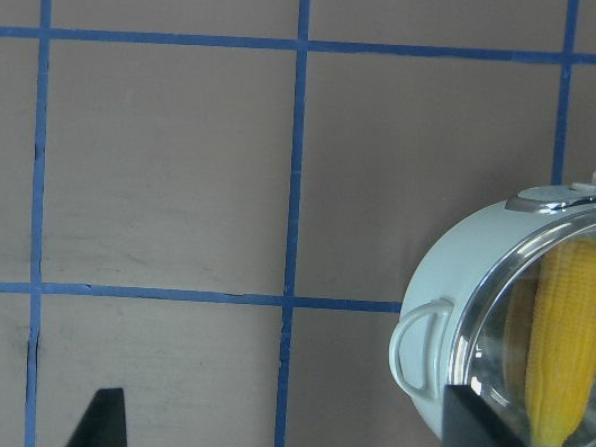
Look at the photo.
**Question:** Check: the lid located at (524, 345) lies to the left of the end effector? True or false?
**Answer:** False

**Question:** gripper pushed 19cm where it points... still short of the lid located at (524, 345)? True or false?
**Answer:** True

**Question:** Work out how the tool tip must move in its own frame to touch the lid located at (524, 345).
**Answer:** Right by 23.3cm / down by 8.8cm / forward by 27.9cm

